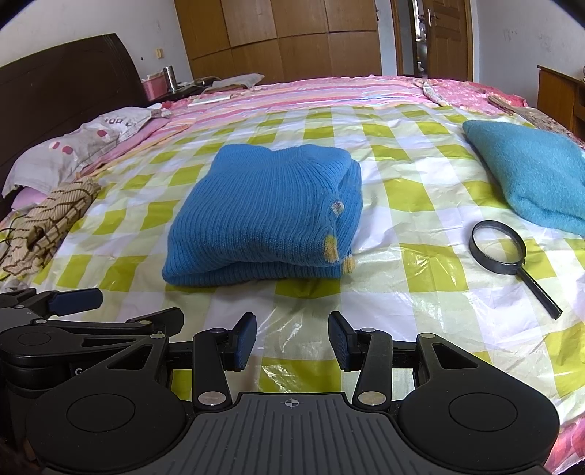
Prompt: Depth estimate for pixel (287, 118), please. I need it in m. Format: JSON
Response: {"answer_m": 0.584}

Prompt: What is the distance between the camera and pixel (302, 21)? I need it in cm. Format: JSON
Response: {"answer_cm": 165.3}

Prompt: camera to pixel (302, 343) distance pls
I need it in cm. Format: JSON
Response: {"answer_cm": 18.7}

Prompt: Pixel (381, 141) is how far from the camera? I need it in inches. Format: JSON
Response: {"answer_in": 16.3}

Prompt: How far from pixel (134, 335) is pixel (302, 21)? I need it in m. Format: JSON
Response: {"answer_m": 2.481}

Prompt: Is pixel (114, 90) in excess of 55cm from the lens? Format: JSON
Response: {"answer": true}

